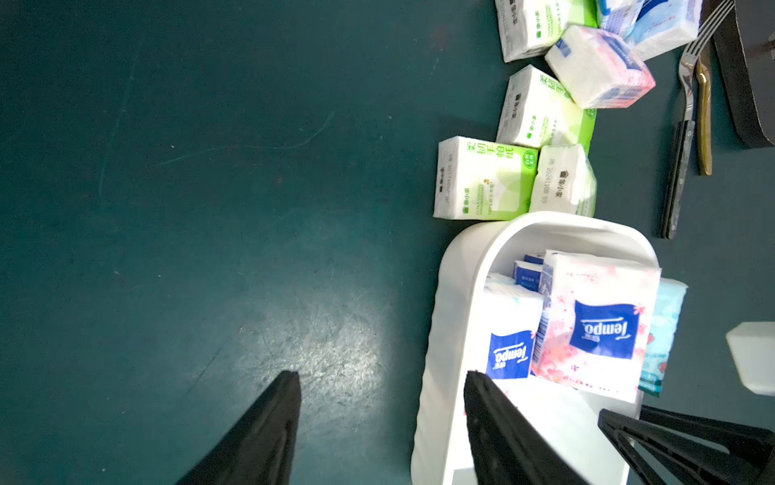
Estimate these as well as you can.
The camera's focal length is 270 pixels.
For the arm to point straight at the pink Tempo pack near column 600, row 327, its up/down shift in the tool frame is 3.5 cm down.
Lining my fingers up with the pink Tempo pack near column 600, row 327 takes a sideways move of 13.4 cm right.
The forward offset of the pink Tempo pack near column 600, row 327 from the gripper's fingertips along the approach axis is 6.4 cm.
